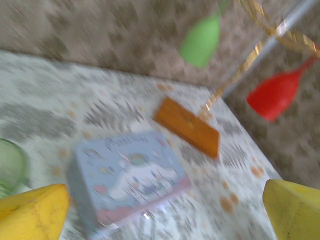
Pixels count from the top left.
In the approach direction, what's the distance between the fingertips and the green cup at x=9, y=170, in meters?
0.102 meters.

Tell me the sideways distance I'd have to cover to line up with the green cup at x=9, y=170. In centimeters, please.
Best guess: 17.6 centimeters to the left.

